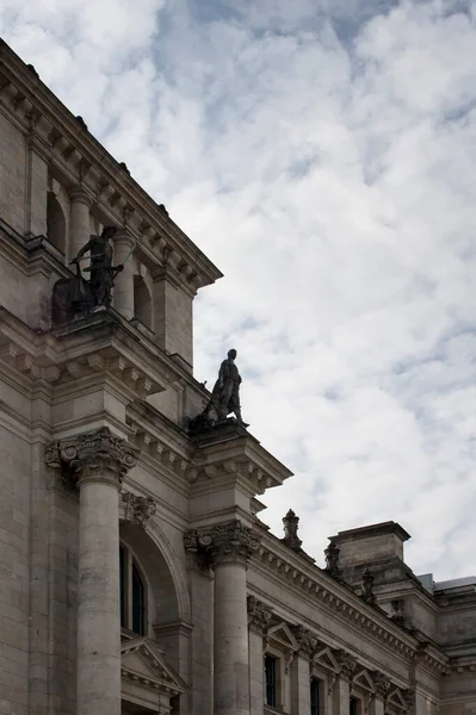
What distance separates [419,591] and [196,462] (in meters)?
24.2

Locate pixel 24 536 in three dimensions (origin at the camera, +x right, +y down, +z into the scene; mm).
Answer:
(-4318, 3630, 28594)

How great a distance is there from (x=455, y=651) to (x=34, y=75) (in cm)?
3257

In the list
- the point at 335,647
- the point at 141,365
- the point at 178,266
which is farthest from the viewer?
the point at 335,647

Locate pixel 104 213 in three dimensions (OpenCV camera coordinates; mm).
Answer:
(-3360, -3615, 35562)

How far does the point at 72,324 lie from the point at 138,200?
293 inches

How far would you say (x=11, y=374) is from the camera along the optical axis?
96.4ft

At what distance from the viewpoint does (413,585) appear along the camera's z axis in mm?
55906

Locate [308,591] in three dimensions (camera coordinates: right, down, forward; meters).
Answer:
(2.19, 7.29, 44.00)

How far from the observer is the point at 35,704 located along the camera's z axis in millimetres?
27203

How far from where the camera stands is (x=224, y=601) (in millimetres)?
33406

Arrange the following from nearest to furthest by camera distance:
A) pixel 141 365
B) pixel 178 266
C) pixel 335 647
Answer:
pixel 141 365 → pixel 178 266 → pixel 335 647

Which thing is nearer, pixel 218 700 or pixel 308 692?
pixel 218 700

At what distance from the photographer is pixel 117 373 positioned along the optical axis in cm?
2977

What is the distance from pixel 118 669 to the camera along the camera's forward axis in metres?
27.3

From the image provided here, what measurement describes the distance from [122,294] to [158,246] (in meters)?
2.42

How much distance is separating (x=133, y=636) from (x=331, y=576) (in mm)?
14723

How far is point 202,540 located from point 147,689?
409cm

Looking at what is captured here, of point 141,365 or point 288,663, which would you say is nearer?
point 141,365

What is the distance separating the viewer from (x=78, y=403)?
29.8m

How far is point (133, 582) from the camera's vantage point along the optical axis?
33625mm

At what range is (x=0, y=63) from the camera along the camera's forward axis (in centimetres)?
3169

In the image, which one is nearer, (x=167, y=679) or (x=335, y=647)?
(x=167, y=679)
